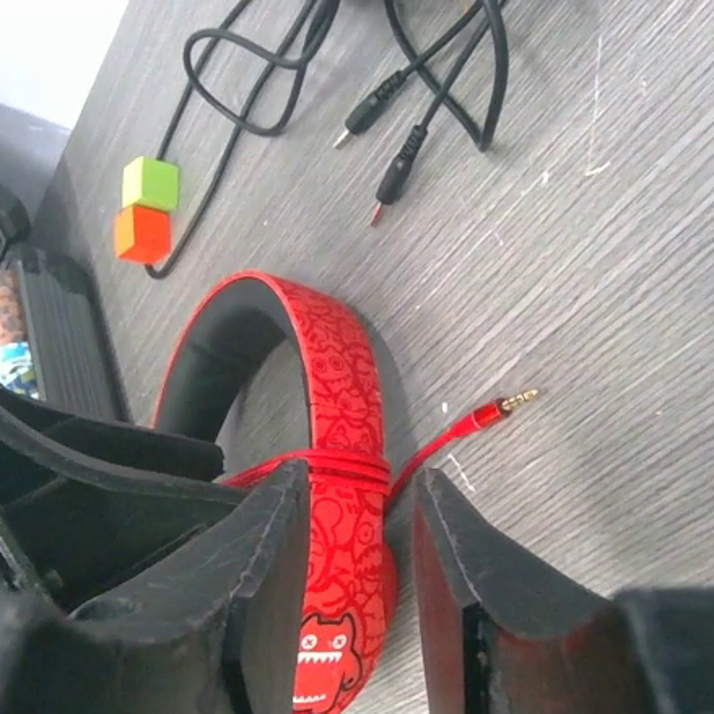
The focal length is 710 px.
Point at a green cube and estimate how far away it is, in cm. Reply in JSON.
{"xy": [148, 174], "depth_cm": 41.2}
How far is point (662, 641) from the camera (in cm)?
3.3
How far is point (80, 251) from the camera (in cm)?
53.7
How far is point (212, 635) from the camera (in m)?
0.062
